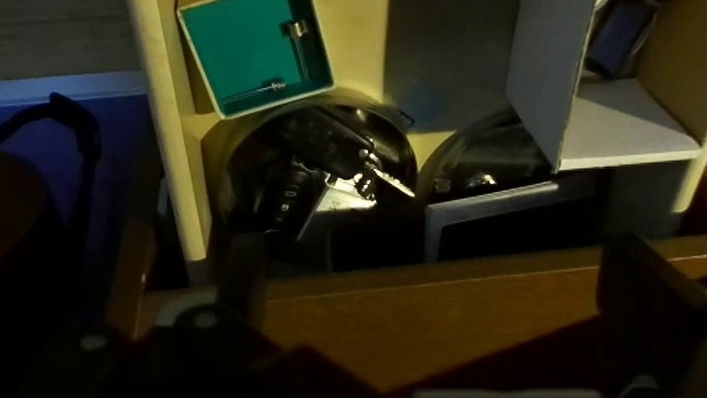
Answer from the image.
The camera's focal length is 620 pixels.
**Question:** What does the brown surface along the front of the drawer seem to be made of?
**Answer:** It seems to be made of wood.

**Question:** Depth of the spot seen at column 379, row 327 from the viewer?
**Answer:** I'd say 340mm.

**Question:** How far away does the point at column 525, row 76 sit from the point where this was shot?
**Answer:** Close to 366mm.

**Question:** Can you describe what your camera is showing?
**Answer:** It is a dim view down into an open drawer or compartment holding a green-lined box, round black containers with small items such as what look like keys, and a pale divider or box on the right.

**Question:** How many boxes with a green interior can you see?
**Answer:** Just one

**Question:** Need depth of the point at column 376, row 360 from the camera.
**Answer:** About 357mm from the camera.

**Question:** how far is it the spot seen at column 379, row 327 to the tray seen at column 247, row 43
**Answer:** Somewhere around 173mm.

